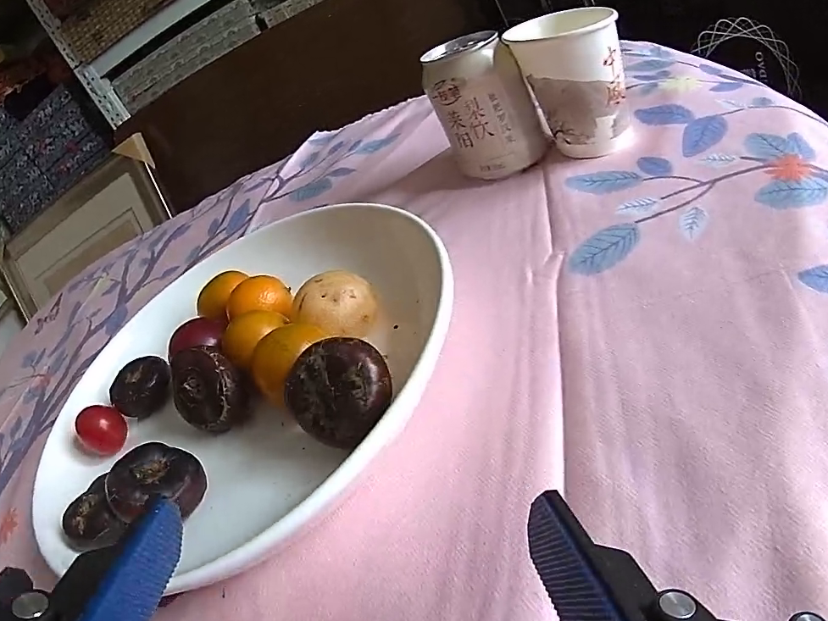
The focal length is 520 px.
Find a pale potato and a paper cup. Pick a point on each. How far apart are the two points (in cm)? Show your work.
Pale potato: at (336, 301), depth: about 23.7 cm
Paper cup: at (567, 52), depth: about 23.3 cm
Offset in the image plane: about 18.8 cm
Depth offset = 23.7 - 23.3 = 0.4 cm
Distance = sqrt(offset in the image plane^2 + depth offset^2) = sqrt(18.8^2 + 0.4^2) = 18.8 cm
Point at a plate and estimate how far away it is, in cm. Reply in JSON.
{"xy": [270, 477], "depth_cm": 21.5}
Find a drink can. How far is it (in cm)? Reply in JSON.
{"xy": [473, 79], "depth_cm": 27.4}
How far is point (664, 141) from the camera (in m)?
0.249
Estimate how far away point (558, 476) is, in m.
0.161
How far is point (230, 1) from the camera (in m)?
0.978
